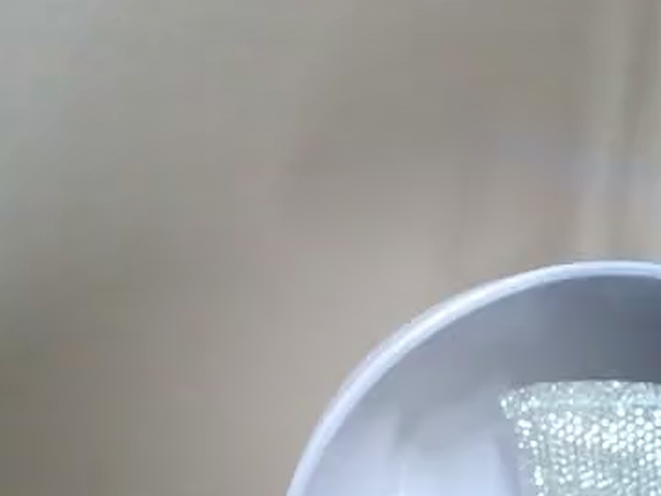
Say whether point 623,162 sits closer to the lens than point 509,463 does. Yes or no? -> No
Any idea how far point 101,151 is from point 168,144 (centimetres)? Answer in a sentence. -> That's roughly 1.6 cm.
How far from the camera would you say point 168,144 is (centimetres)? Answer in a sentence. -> It's about 18.1 cm away.
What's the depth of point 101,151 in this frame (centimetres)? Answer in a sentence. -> The camera is 17.9 cm from point 101,151.
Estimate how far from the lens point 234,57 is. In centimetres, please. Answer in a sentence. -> The depth is 18.3 cm.
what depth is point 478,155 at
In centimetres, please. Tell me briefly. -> Maybe 19.4 cm.
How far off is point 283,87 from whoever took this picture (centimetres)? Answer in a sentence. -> I'd say 18.5 cm.
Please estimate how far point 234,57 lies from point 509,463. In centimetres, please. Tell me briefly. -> About 12.3 cm.
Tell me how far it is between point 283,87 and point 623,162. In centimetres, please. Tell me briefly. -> Around 9.6 cm.
